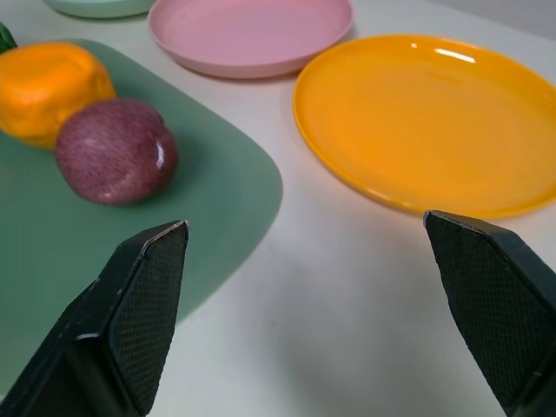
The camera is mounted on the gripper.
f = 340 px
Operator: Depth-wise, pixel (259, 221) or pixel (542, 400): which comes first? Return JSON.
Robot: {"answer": "pixel (542, 400)"}
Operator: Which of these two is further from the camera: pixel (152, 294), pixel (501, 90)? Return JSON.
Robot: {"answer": "pixel (501, 90)"}
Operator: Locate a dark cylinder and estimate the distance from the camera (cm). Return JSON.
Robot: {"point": null, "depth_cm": null}
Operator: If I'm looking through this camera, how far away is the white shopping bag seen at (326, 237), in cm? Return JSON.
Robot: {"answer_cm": null}
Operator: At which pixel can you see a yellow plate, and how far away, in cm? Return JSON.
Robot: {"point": [430, 117], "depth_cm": 26.9}
